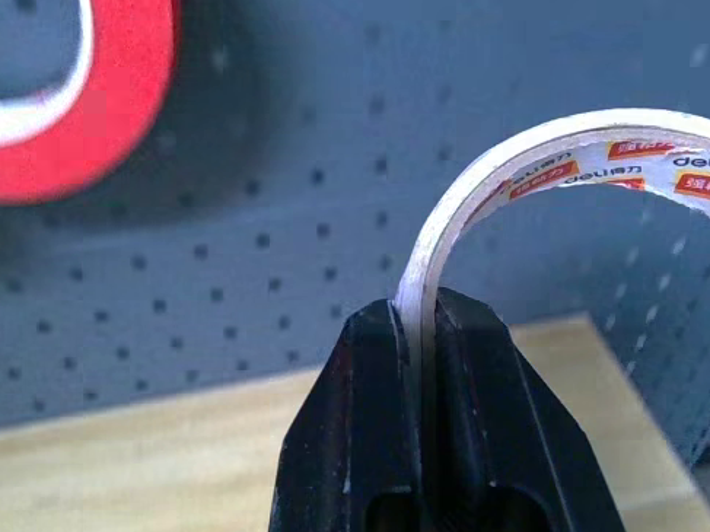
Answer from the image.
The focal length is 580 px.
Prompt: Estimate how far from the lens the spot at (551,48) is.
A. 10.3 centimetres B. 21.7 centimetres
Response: B

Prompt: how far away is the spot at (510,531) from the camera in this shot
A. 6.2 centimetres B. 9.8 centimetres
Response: A

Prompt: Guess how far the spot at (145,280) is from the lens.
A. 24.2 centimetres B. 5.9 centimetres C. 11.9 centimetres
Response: A

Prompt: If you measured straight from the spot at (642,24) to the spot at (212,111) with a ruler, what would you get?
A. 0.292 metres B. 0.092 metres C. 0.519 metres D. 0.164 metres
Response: D

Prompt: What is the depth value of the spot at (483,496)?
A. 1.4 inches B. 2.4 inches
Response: B

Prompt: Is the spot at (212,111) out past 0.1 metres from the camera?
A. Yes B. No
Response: A

